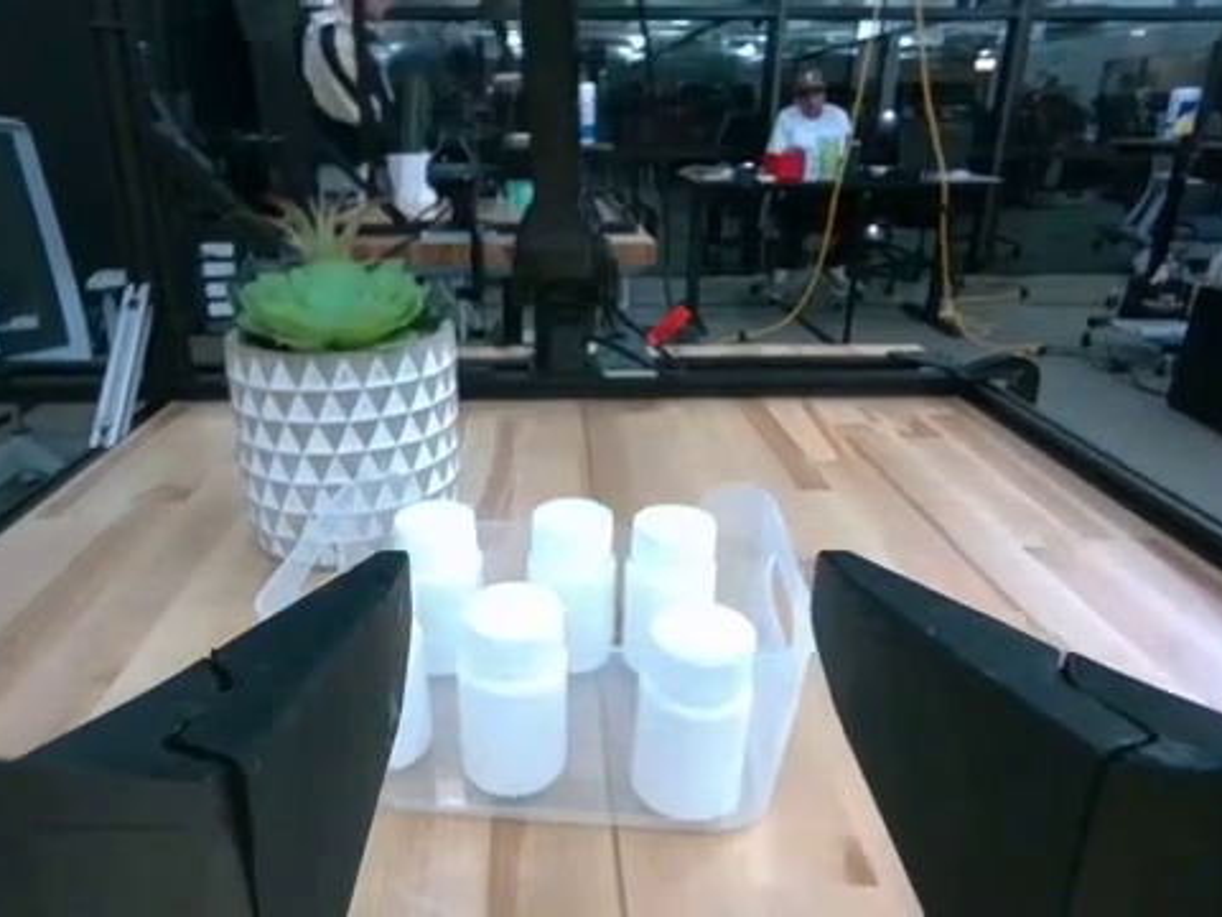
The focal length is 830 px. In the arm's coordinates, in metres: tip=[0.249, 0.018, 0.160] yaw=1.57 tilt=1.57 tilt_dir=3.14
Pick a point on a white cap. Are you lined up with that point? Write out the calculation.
White cap: pixel (673, 531)
Spot straight below the gripper: below the picture
Gap right in the picture ≈ 0.033 m
Gap up in the picture ≈ 0.205 m
Picture right, in the arm's axes = (cos(yaw), sin(yaw)) = (cos(1.57), sin(1.57)) = (0.001, 1.000)
Picture up, in the arm's axes = (-sin(yaw), cos(yaw)) = (-1.000, 0.001)
Move = gap right * picture right + gap up * picture up = 0.033 * (0.001, 1.000) + 0.205 * (-1.000, 0.001) = (-0.205, 0.033) m
Goal = tip + move = (0.249, 0.018) + (-0.205, 0.033) = (0.044, 0.051) m
Length of the move = sqrt((-0.205)^2 + 0.033^2) = 0.208 m
Lined up (within 0.02 m)? 0.208 >= 0.02, so no
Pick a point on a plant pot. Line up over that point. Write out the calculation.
Plant pot: pixel (344, 416)
Spot straight below the gripper: below the picture
Gap right in the picture ≈ -0.124 m
Gap up in the picture ≈ 0.320 m
Picture right, in the arm's axes = (cos(yaw), sin(yaw)) = (cos(1.57), sin(1.57)) = (0.001, 1.000)
Picture up, in the arm's axes = (-sin(yaw), cos(yaw)) = (-1.000, 0.001)
Move = gap right * picture right + gap up * picture up = -0.124 * (0.001, 1.000) + 0.320 * (-1.000, 0.001) = (-0.320, -0.124) m
Goal = tip + move = (0.249, 0.018) + (-0.320, -0.124) = (-0.071, -0.106) m
Length of the move = sqrt((-0.320)^2 + (-0.124)^2) = 0.343 m
Lined up before the move (within 0.02 m)? 0.343 >= 0.02, so no
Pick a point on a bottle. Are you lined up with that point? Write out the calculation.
Bottle: pixel (515, 661)
Spot straight below the gripper: below the picture
Gap right in the picture ≈ -0.027 m
Gap up in the picture ≈ 0.126 m
Picture right, in the arm's axes = (cos(yaw), sin(yaw)) = (cos(1.57), sin(1.57)) = (0.001, 1.000)
Picture up, in the arm's axes = (-sin(yaw), cos(yaw)) = (-1.000, 0.001)
Move = gap right * picture right + gap up * picture up = -0.027 * (0.001, 1.000) + 0.126 * (-1.000, 0.001) = (-0.126, -0.027) m
Goal = tip + move = (0.249, 0.018) + (-0.126, -0.027) = (0.123, -0.009) m
Length of the move = sqrt((-0.126)^2 + (-0.027)^2) = 0.129 m
Lined up (within 0.02 m)? 0.129 >= 0.02, so no
